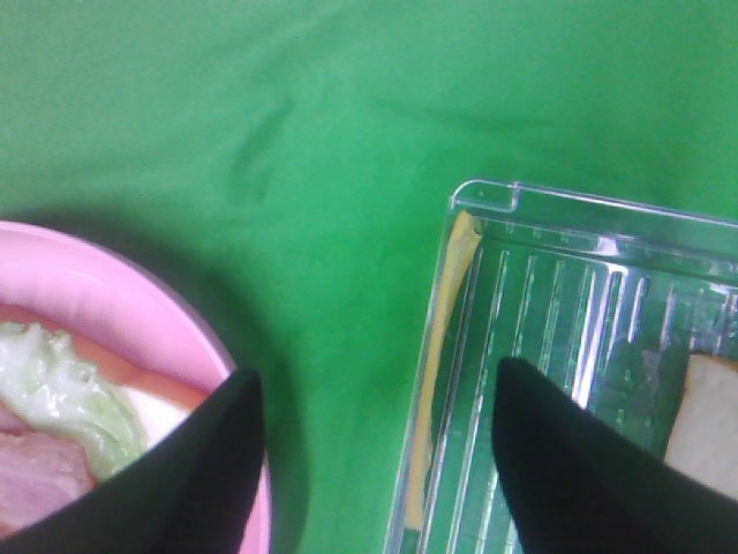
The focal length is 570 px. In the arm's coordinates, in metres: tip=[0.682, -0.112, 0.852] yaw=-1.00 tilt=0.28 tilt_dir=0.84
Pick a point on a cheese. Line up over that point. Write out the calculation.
Cheese: pixel (436, 346)
Going straight down, the gripper lands at: (383, 306)
Gap right in the picture ~ 0.022 m
Gap up in the picture ~ -0.014 m
Picture right, in the arm's axes = (cos(yaw), sin(yaw)) = (cos(-1.00), sin(-1.00)) = (0.540, -0.841)
Picture up, in the arm's axes = (-sin(yaw), cos(yaw)) = (0.841, 0.540)
Move = gap right * picture right + gap up * picture up = 0.022 * (0.540, -0.841) + (-0.014) * (0.841, 0.540) = (0.000, -0.026) m
New position = tip + move = (0.682, -0.112) + (0.000, -0.026) = (0.682, -0.138) m
Distance to move = sqrt(0.000**2 + (-0.026)**2) = 0.026 m
Lined up before the move (within 0.02 m)? 0.026 >= 0.02, so no
